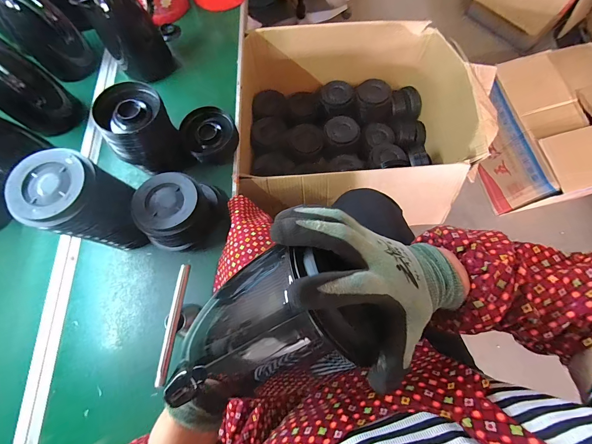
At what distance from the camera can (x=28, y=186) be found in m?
0.401

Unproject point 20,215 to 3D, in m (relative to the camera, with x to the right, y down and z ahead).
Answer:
(-0.389, -0.011, 0.390)

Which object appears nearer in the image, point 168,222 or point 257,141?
point 168,222

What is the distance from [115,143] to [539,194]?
1.483m

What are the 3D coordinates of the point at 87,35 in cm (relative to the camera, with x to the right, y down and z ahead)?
(-54.5, -49.0, 70.6)

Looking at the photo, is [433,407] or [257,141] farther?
[257,141]

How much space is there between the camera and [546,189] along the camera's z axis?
1.099 m

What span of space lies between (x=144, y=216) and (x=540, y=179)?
1.396 metres

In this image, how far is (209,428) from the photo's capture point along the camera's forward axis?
30.8 cm

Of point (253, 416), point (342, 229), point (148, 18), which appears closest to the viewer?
point (342, 229)

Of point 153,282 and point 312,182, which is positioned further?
point 312,182

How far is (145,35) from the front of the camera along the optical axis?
2.109 ft

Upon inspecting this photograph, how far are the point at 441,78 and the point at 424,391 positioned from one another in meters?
0.892

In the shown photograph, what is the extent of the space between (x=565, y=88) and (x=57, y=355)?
73.33 inches

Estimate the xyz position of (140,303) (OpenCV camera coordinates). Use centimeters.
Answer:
(-31.5, 16.3, 56.7)

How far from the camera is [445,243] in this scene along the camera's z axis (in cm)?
29.4

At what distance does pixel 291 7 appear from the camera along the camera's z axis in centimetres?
149.5

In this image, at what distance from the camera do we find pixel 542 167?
3.508 ft

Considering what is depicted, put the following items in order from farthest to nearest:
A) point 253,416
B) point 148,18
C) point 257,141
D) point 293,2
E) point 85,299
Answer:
point 293,2
point 257,141
point 148,18
point 85,299
point 253,416

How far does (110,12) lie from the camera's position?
1.865 ft

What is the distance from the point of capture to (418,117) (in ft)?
3.225

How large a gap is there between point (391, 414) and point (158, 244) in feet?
1.528

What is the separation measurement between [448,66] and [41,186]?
0.993 metres
